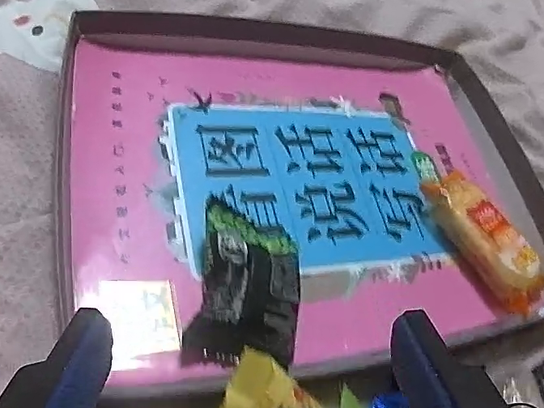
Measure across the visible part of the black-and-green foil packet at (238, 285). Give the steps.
True size ≈ 4.5 cm
Endpoints: (202, 280), (300, 296)
Apparent size = √((300 - 202)² + (296 - 280)²) = 99 px
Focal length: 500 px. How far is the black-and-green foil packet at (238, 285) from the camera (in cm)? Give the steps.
Distance = focal length · true size / apparent size = 500 · 4.5 / 99 = 22.7 cm
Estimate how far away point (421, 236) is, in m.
0.29
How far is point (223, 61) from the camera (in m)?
0.33
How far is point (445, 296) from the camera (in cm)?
26.9
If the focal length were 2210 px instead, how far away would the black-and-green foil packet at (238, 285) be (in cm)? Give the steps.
Distance = focal length · true size / apparent size = 2210 · 4.5 / 99 = 100.5 cm
